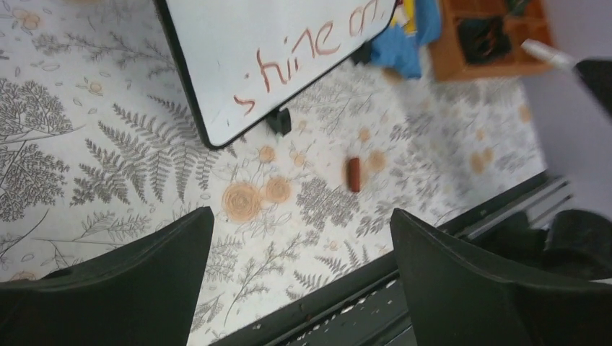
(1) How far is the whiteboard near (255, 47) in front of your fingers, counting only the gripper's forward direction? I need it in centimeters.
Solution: 15
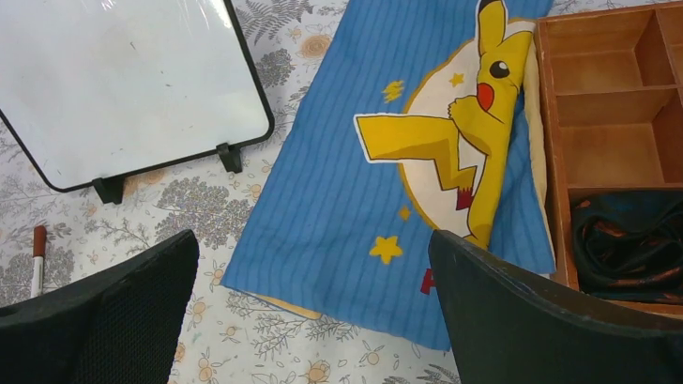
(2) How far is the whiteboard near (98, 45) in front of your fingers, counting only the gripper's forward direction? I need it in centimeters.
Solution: 28
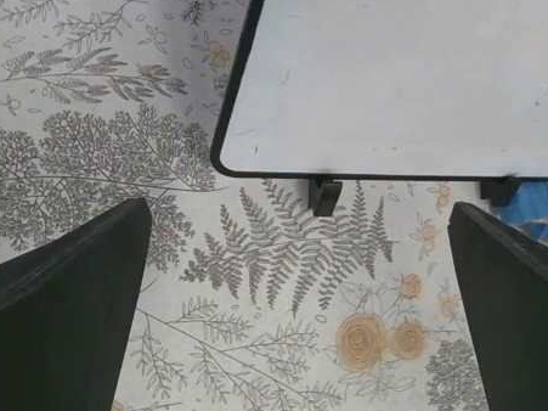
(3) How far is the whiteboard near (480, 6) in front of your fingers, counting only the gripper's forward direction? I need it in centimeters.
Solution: 15
